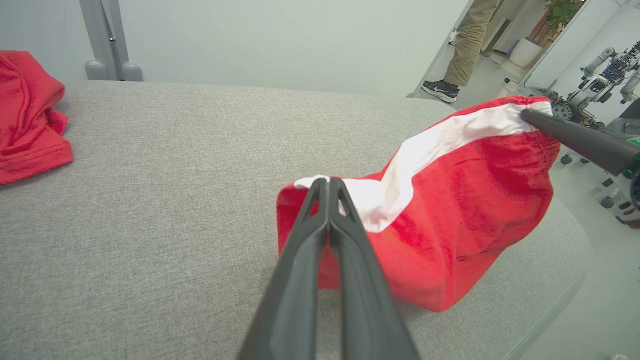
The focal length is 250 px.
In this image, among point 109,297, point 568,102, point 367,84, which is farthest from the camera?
point 568,102

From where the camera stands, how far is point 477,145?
221mm

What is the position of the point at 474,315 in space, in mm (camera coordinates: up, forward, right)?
(-148, 245, 160)

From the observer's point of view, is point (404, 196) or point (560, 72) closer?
point (404, 196)

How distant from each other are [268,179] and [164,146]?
0.111 m

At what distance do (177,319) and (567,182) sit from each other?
219.5 centimetres

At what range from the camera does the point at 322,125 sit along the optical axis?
1.181 feet

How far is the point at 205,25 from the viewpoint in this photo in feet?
1.777

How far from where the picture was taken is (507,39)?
141.93 inches

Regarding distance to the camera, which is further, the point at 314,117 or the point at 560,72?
the point at 560,72

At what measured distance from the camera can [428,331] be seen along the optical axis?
8.52 inches

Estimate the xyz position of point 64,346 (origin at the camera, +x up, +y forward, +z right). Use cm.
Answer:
(-10.3, 13.1, -15.1)

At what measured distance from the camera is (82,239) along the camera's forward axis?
0.168 m

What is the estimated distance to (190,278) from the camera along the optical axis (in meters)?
0.175

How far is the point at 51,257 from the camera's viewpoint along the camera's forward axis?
155mm

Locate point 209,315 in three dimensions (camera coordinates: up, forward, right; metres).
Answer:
(-0.100, 0.166, -0.077)

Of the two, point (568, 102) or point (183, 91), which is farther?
point (568, 102)

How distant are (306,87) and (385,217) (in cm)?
68.2

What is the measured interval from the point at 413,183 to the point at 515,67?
4.812 meters

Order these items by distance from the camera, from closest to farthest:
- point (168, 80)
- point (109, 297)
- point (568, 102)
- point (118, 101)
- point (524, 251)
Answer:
point (109, 297) → point (118, 101) → point (524, 251) → point (168, 80) → point (568, 102)

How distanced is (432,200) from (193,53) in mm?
628

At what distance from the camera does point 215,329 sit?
0.162 meters

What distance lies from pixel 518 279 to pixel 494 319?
0.080m
